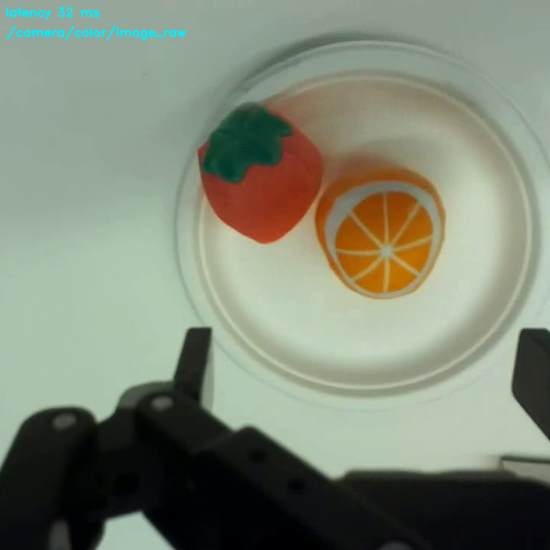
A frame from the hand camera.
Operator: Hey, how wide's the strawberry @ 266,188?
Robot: around 5.1 centimeters
